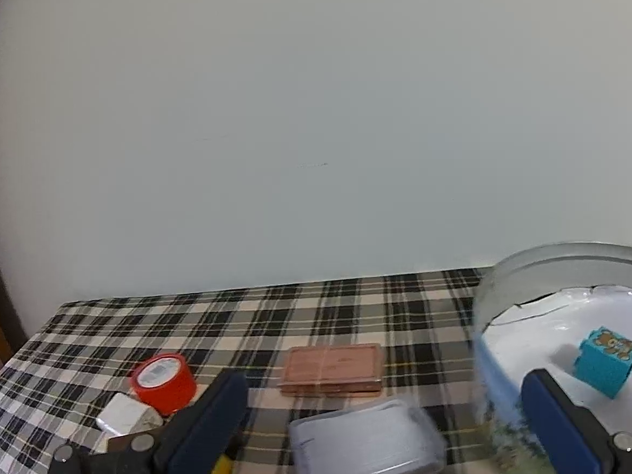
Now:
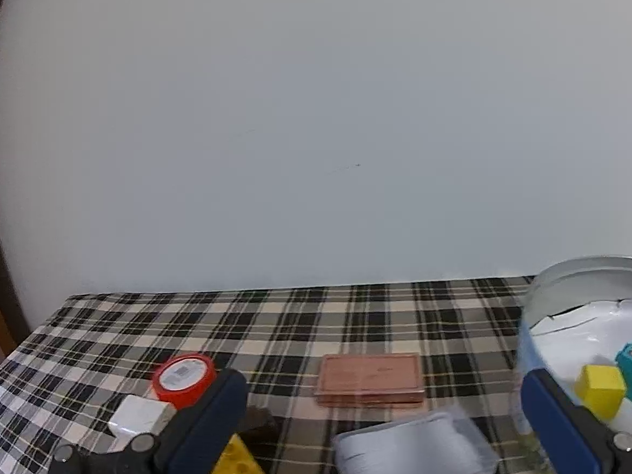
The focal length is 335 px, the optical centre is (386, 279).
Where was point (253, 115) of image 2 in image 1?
[224, 121]
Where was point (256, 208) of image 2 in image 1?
[231, 211]
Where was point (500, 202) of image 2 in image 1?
[469, 194]
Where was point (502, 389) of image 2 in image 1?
[463, 377]
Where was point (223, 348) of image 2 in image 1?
[201, 345]
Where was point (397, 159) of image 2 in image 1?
[363, 156]
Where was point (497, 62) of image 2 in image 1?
[459, 55]
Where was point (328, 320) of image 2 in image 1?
[300, 315]
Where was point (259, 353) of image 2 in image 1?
[234, 349]
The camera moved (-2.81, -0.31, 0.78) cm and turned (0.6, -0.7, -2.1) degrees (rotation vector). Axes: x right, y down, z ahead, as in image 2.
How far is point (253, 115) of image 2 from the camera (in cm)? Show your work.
Match in image 1: (224, 121)
Lens distortion: too large to triangulate
Depth ≈ 30.8 cm
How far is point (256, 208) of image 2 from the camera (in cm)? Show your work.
Match in image 1: (231, 211)
Lens distortion: too large to triangulate
Depth ≈ 35.2 cm
